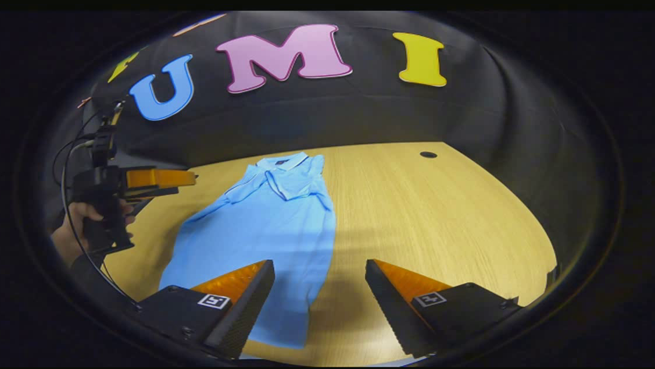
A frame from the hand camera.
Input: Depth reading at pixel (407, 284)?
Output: 89 mm
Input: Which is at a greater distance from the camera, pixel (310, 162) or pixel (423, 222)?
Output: pixel (310, 162)
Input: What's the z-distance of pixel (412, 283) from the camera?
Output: 88 mm
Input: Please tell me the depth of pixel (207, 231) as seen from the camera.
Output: 310 mm
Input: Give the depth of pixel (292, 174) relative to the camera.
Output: 489 mm
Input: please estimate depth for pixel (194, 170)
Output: 690 mm
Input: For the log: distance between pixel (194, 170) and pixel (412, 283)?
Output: 957 mm
